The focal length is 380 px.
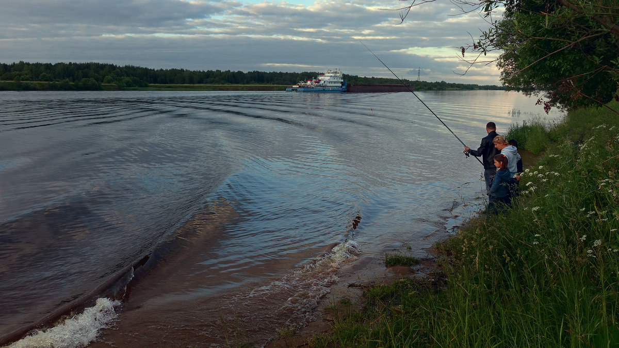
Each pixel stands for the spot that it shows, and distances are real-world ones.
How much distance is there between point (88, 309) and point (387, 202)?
813 cm

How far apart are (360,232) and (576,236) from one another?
514 cm

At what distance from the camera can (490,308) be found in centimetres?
378

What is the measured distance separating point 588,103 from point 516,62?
3.67 m

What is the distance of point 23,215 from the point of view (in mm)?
10227

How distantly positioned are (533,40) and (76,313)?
1056cm

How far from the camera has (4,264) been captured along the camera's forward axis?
755 centimetres

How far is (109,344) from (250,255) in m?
3.22

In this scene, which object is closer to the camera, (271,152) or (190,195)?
(190,195)

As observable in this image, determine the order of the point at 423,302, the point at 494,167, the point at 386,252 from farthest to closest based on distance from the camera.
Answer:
the point at 494,167
the point at 386,252
the point at 423,302

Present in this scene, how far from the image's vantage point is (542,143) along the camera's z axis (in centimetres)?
1678

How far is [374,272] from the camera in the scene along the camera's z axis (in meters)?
6.47

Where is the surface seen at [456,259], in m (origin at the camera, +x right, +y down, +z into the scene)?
(2.21, 1.29, 5.74)

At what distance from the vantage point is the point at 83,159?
17938mm

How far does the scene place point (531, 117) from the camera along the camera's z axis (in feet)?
122

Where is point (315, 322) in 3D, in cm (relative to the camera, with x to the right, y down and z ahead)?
(8, 196, 505)

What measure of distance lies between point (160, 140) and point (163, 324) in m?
20.8

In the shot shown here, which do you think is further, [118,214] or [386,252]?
[118,214]

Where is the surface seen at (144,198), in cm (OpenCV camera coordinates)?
(-518, 78, 1198)

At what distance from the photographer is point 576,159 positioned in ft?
23.6

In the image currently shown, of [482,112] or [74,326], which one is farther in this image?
[482,112]

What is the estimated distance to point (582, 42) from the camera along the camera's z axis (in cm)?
891

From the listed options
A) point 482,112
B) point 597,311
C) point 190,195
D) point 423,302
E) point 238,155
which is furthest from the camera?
point 482,112
